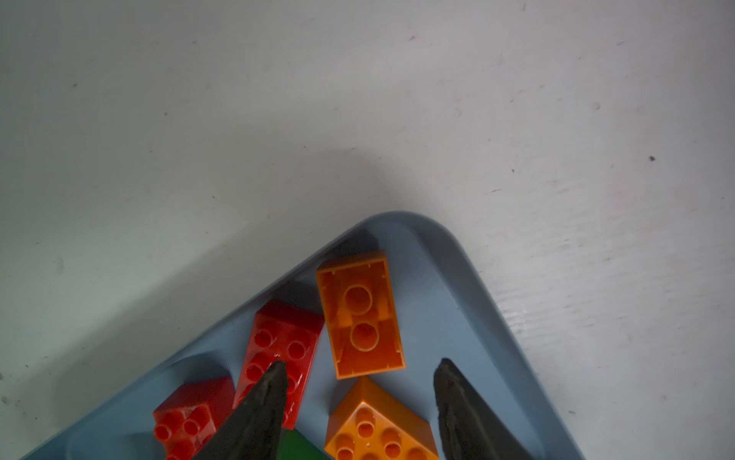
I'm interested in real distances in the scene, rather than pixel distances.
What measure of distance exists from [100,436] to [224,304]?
0.113 m

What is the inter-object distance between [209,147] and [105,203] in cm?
6.5

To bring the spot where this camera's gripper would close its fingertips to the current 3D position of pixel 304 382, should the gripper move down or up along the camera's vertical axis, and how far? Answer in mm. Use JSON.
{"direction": "down", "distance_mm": 23}

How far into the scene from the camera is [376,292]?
117 millimetres

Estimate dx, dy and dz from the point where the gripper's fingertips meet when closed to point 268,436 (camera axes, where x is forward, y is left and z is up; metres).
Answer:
(-0.016, 0.029, -0.010)

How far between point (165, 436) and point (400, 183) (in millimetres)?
166

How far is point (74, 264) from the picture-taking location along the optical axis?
0.142 metres

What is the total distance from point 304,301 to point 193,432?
78mm

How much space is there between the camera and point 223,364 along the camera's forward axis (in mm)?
146

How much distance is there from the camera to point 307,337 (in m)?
0.124

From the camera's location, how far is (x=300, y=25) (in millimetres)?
122

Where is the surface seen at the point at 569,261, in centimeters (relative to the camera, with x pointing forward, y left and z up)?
(13.1, -10.5, -1.7)

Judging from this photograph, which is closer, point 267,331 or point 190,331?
point 267,331

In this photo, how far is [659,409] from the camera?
0.141 meters

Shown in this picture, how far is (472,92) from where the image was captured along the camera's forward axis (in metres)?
0.122

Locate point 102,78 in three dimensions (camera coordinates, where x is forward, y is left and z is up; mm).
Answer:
(129, 131, 69)

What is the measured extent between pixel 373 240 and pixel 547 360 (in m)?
0.113

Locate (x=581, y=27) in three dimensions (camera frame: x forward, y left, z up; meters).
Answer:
(0.117, -0.099, 0.084)

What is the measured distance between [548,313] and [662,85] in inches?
4.43

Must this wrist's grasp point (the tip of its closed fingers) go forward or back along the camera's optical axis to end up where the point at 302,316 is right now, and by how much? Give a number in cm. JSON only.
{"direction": "forward", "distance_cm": 3.8}

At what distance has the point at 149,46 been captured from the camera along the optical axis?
0.126 meters

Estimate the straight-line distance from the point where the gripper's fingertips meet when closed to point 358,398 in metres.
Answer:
0.046

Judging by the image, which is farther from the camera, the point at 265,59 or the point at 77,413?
the point at 77,413

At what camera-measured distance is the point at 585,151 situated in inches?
4.85
